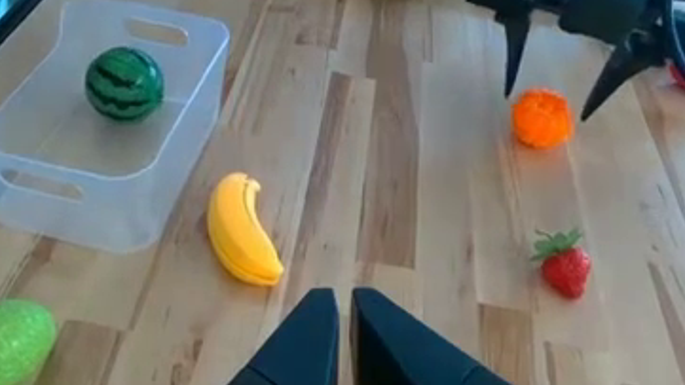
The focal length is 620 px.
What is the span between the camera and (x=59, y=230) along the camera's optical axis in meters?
0.41

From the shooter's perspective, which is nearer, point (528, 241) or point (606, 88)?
point (528, 241)

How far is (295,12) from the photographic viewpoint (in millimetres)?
675

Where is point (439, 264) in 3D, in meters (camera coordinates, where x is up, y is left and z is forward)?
(-0.053, -0.069, 0.456)

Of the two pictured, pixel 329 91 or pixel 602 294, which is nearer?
pixel 602 294

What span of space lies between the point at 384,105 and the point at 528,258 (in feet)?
0.65

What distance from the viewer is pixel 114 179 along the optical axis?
356 millimetres

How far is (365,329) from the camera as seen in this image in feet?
0.29

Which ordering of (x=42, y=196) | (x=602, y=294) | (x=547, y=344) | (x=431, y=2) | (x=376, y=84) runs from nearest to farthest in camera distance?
(x=42, y=196) < (x=547, y=344) < (x=602, y=294) < (x=376, y=84) < (x=431, y=2)

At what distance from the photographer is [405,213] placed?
0.49 meters

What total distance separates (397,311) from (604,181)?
511 millimetres

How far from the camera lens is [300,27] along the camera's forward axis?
65.5 centimetres

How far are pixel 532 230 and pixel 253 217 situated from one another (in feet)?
0.73

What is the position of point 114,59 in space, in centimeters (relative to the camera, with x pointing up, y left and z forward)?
(10.5, 18.0, 47.5)

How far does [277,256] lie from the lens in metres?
0.41

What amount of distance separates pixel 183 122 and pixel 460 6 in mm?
448

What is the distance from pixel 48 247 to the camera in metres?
0.41

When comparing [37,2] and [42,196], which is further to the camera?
[37,2]

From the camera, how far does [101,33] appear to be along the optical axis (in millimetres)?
517

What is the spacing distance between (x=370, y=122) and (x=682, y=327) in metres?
0.29

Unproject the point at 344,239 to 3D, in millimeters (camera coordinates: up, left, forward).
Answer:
(-35, 0, 457)

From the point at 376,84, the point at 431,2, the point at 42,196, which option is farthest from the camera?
the point at 431,2

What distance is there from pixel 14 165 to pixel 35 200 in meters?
0.03
